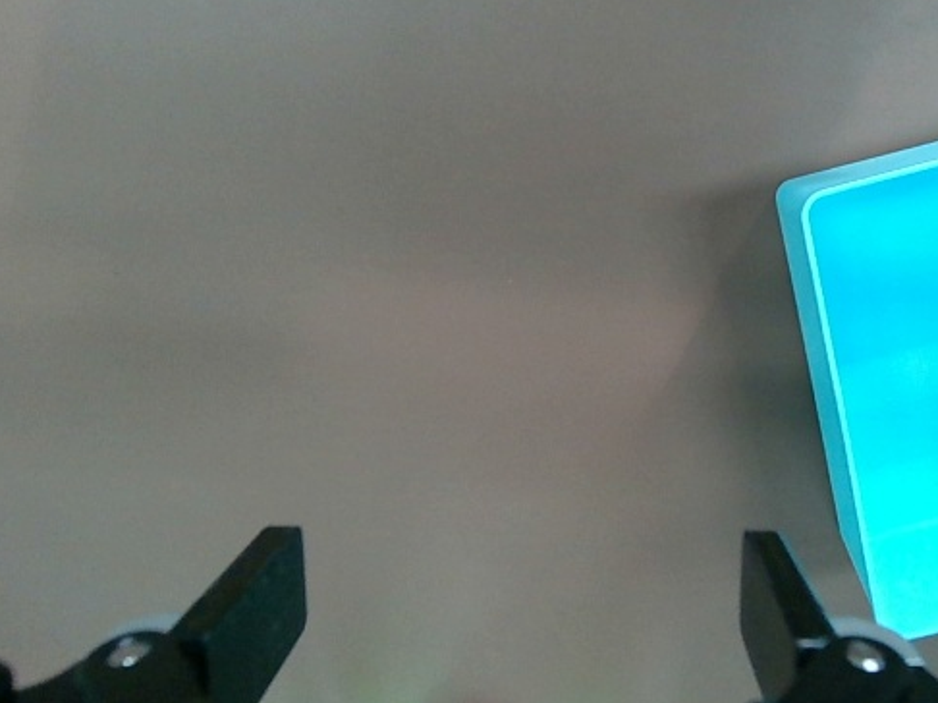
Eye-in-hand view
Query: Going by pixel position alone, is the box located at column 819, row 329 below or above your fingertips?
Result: Above.
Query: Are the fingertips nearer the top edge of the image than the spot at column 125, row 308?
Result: No.
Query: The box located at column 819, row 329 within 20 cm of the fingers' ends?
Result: No.
